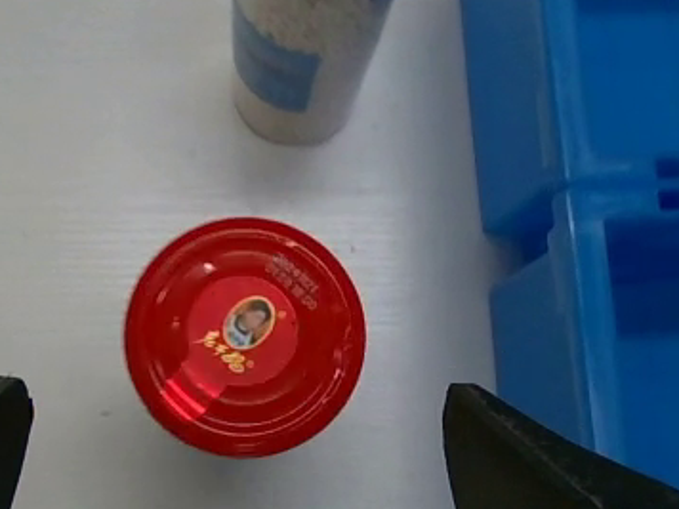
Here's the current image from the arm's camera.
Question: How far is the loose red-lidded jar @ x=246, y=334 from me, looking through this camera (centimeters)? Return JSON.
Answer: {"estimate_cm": 19.9}

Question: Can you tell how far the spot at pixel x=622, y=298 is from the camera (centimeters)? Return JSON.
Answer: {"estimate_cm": 36.0}

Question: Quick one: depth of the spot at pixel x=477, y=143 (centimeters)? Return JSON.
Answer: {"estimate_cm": 36.3}

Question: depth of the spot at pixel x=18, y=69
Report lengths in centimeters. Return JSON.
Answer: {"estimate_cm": 34.6}

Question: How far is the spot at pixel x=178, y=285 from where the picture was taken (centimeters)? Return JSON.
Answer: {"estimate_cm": 19.9}

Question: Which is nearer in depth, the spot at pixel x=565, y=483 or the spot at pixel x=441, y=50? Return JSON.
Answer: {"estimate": "spot at pixel x=565, y=483"}

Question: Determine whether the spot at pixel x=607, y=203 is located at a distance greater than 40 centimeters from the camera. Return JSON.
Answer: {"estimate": false}

